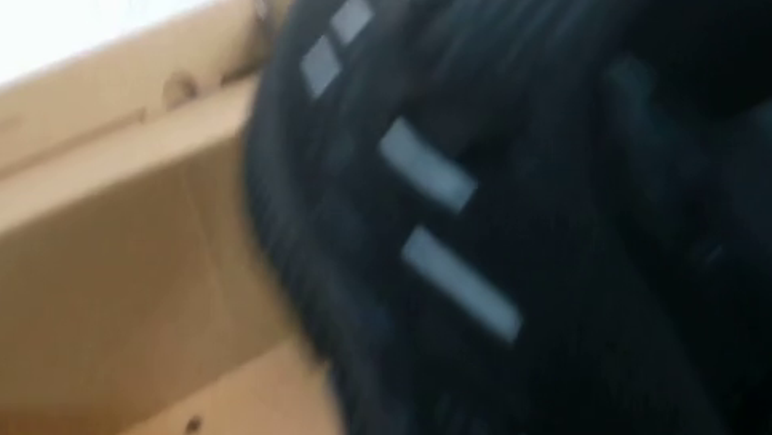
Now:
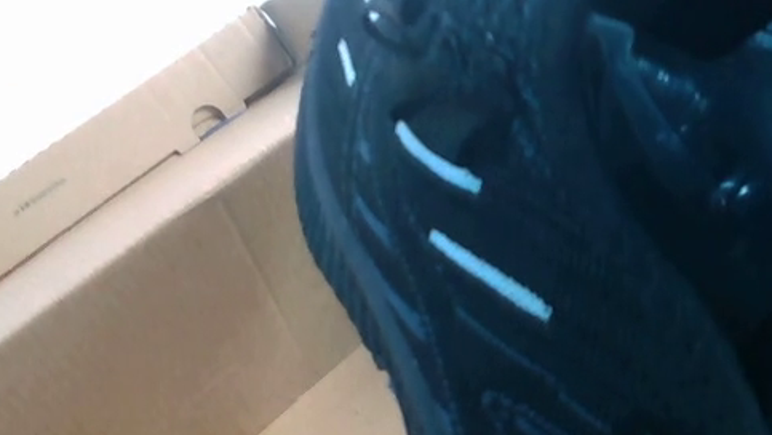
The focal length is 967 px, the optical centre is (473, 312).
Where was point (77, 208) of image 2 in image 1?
[30, 150]
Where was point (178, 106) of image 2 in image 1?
[152, 70]
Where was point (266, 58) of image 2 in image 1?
[248, 41]
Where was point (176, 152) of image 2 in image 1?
[141, 117]
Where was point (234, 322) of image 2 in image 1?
[173, 288]
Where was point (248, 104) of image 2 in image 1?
[225, 82]
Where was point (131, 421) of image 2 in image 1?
[50, 367]
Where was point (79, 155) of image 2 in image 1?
[42, 98]
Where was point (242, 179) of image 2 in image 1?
[210, 150]
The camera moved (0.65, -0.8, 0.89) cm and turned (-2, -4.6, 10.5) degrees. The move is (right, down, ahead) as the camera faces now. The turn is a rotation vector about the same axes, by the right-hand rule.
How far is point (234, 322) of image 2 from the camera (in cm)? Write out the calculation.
Same point in image 1: (173, 288)
Lens distortion: small
With the camera's turn undone = (173, 288) rotated by (2, 4.6, -10.5) degrees = (253, 302)
Disparity in y = 302 - 322 = -20 px
Pixels from centre = 302 - 312 = -10 px
Depth = (focal length * move down - pixels from centre * move ahead) / disparity = (967 * (-0.8) - (-10) * 0.89) / (-20) = (-773.6 - (-8.9)) / (-20) = -764.7 / (-20) = 38.2 cm
